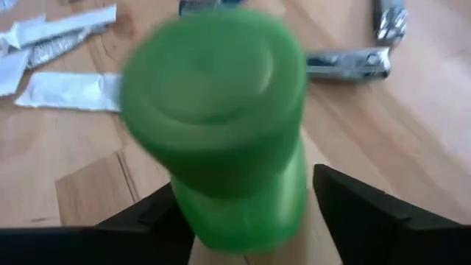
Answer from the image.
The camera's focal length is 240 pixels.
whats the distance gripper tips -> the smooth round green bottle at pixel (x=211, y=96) ~6.6 cm
